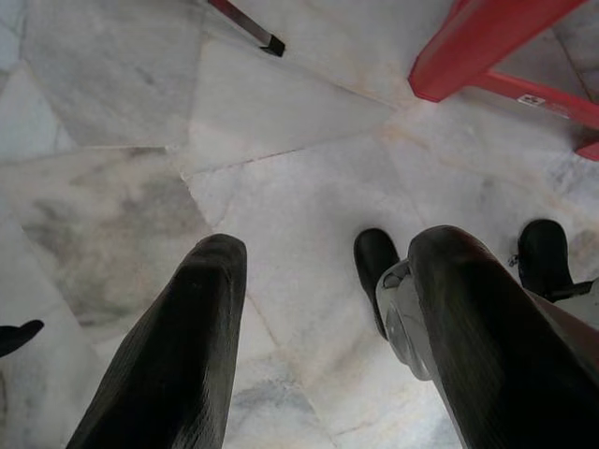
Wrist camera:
> What's the camera's distance to point [347, 107] (metres)? Leave out the unit.
0.63
> What's the straight distance from the marble floor at [122, 187] over to point [287, 398] (metres)? Leave out the unit.
0.47
> Give the depth of the marble floor at [122, 187] relative to the camera. In metres, please. Leave out the unit.
0.67
> Range to point [524, 278] (metres)? Leave out the unit.
0.62
